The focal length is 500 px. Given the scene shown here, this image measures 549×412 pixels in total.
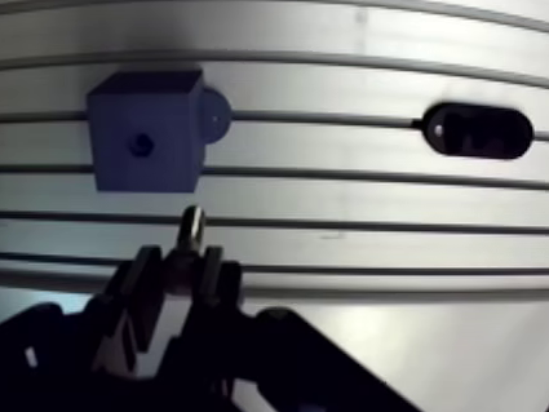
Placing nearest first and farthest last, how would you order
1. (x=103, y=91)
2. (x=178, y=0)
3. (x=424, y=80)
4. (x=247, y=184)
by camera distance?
1. (x=103, y=91)
2. (x=178, y=0)
3. (x=424, y=80)
4. (x=247, y=184)

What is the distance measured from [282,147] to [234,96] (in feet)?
0.194

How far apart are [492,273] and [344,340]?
0.171 meters

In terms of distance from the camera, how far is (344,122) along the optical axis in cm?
40.7

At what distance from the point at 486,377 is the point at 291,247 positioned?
30.1 cm

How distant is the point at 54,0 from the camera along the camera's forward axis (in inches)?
13.96

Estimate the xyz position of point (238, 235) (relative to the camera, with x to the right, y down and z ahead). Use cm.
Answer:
(-3.3, 2.7, 45.4)

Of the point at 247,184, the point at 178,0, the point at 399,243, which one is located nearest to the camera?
the point at 178,0

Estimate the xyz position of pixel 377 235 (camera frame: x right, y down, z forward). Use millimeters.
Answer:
(96, 27, 452)

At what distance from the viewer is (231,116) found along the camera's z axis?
0.406 metres

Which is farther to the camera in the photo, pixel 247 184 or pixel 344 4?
pixel 247 184

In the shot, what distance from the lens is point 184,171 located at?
13.56 inches

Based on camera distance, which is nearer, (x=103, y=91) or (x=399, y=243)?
(x=103, y=91)

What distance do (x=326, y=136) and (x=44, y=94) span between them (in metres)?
0.244

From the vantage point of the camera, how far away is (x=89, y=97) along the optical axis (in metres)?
0.320

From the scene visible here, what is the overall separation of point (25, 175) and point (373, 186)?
1.052 feet

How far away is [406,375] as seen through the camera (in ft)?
1.727

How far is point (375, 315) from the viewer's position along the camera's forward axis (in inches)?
19.09

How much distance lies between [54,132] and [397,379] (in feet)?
1.453

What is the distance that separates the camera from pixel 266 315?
0.129 m

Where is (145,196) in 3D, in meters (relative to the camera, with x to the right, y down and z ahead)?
(-0.115, -0.008, 0.434)

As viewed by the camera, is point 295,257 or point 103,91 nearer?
point 103,91

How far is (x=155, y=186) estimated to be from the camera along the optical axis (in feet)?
1.151
